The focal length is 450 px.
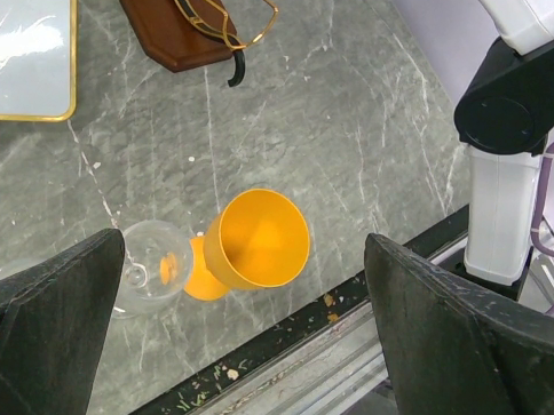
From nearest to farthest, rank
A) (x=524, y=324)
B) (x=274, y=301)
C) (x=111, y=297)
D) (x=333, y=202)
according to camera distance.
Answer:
(x=524, y=324) → (x=111, y=297) → (x=274, y=301) → (x=333, y=202)

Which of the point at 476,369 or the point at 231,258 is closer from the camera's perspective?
the point at 476,369

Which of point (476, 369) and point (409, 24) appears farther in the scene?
point (409, 24)

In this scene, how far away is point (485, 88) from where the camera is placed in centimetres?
33.9

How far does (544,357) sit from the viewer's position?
6.5 cm

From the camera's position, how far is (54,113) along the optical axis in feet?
1.516

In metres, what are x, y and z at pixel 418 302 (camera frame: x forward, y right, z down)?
(0.110, 0.033, 0.022)

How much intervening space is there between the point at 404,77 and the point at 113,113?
481 millimetres

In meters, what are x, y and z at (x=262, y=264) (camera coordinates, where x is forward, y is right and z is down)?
(0.439, -0.014, 0.055)

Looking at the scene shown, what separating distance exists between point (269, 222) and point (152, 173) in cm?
17.2

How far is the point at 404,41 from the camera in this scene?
0.778 meters

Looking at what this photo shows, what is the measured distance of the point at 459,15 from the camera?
0.756 meters

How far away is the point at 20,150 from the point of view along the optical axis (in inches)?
18.17

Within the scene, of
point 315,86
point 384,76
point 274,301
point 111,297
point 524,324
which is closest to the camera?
point 524,324

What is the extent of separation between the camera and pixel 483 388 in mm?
80

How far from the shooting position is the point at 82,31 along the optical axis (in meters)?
0.529

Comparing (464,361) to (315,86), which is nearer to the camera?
(464,361)

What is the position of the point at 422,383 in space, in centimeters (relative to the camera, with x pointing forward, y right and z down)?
(10.5, 3.3, 4.0)

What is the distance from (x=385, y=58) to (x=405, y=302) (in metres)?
0.697

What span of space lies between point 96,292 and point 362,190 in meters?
0.553

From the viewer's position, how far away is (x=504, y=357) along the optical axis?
0.074 m

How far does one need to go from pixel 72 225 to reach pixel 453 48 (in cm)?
68.6

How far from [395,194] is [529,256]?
0.679 ft
